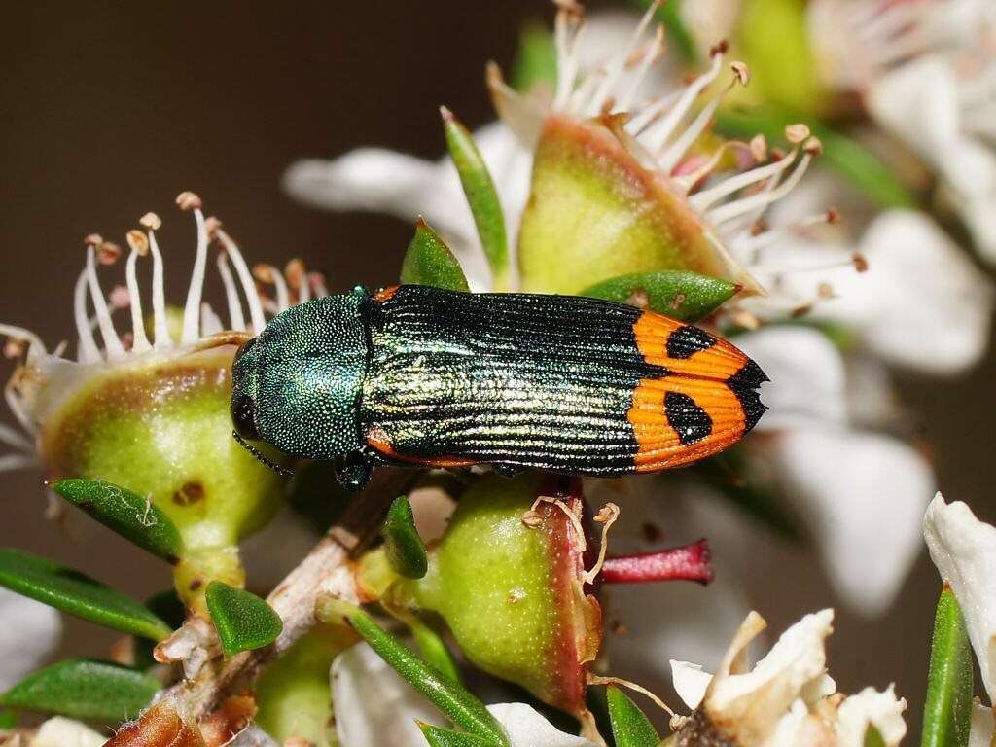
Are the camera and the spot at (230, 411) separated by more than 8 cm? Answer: No
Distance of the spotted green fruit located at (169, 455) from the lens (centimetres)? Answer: 3.7 cm
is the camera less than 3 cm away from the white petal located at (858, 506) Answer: No
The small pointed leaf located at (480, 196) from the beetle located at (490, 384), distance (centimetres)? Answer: 0.4 cm
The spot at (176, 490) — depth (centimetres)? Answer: 3.7 cm
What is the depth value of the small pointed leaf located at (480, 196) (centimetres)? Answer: 4.0 cm
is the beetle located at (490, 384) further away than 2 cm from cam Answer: Yes
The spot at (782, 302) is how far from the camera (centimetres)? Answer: 4.2 cm
